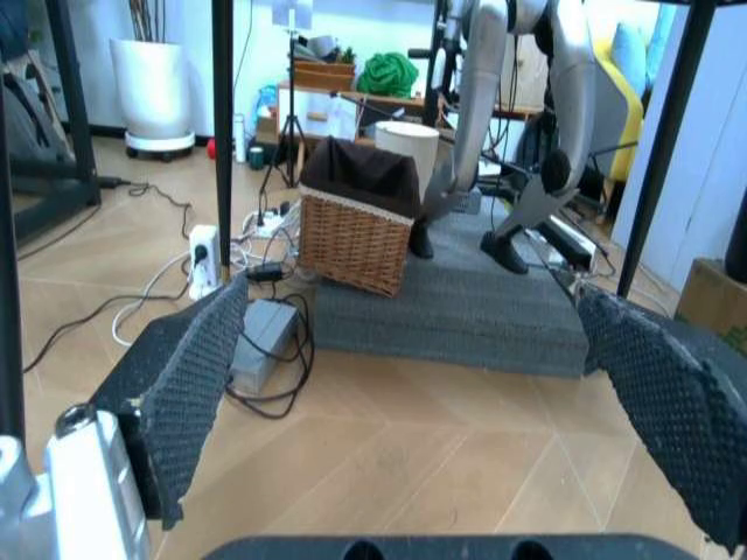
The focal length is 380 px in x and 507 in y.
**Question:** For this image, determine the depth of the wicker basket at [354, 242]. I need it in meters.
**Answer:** 1.018 m

